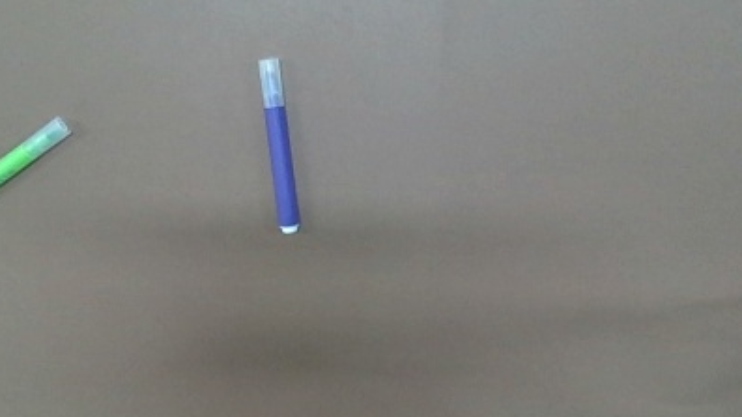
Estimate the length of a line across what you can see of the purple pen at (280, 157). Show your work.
Physical span ≈ 13.0 cm
Edge pixels: (268, 58), (290, 233)
Apparent span = √((290 − 268)² + (233 − 58)²) = 176 px
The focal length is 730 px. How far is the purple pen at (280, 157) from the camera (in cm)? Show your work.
Depth = focal length × physical span ÷ apparent span = 730 × 13.0 ÷ 176 = 53.9 cm
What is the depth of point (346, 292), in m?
0.581
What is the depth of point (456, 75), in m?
0.530
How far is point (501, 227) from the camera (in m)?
0.560
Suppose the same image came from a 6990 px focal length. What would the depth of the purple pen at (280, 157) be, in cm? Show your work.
Depth = focal length × physical span ÷ apparent span = 6990 × 13.0 ÷ 176 = 516.3 cm
